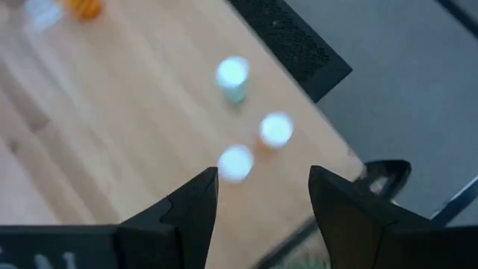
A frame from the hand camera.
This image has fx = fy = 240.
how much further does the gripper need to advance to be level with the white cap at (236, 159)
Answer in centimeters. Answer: That'd be 8.1 cm.
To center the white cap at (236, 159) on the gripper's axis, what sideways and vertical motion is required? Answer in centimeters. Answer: It's 1.6 cm to the left and 3.1 cm down.
